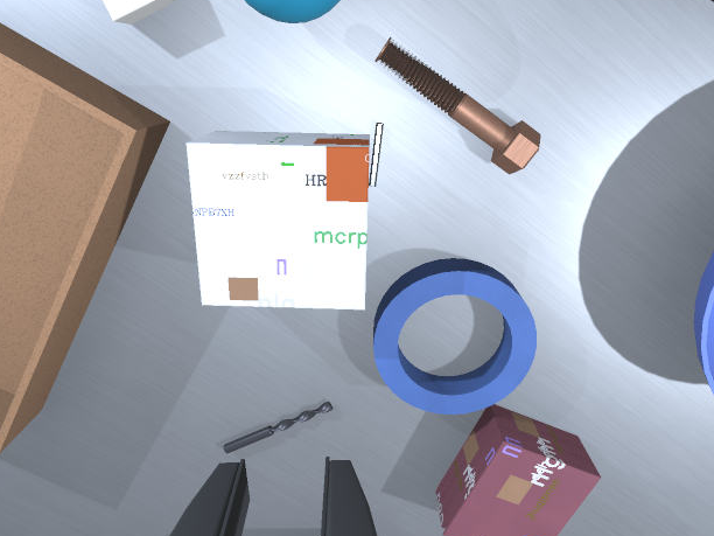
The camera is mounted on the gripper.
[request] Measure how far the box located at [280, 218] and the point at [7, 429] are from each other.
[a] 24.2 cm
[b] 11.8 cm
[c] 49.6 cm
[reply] a
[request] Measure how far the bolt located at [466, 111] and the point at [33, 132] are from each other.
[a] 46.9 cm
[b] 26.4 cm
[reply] b
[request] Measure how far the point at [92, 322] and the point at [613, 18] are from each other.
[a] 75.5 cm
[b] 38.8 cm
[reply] b
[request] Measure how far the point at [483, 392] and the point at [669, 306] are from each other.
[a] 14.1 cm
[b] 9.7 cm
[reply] a
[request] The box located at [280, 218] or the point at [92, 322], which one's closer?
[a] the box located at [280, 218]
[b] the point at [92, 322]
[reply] a
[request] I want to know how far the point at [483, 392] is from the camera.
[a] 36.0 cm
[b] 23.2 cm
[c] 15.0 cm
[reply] a
